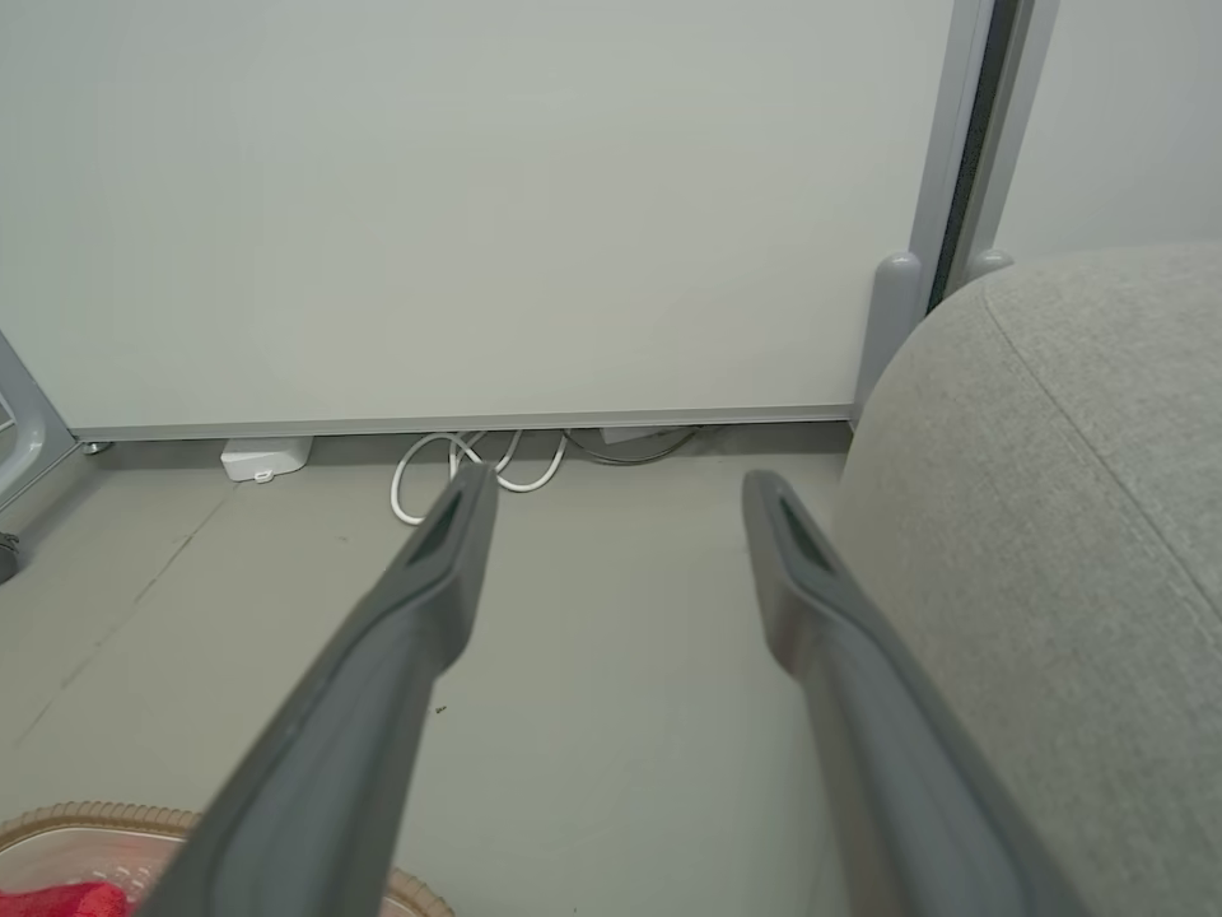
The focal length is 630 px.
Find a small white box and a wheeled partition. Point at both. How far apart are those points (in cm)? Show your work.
Small white box: pixel (266, 456), depth ≈ 75.4 cm
Wheeled partition: pixel (387, 190), depth ≈ 54.6 cm
Offset in the image plane ≈ 32.7 cm
Depth offset = 75.4 − 54.6 = 20.8 cm
Straight-line distance = √(offset in the image plane² + depth offset²) = √(32.7² + 20.8²) = 38.8 cm
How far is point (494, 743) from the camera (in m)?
0.480
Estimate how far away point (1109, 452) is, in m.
0.188
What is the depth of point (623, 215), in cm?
54.9
